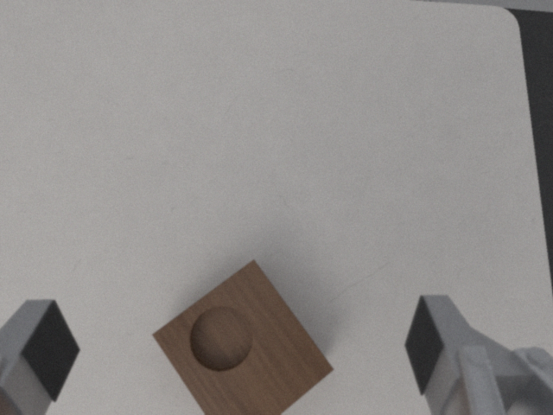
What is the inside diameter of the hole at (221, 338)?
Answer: 2.8 cm
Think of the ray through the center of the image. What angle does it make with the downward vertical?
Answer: 12 degrees
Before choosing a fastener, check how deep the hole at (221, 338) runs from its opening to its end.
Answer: 0.7 cm
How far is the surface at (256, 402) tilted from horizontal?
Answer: 0 degrees
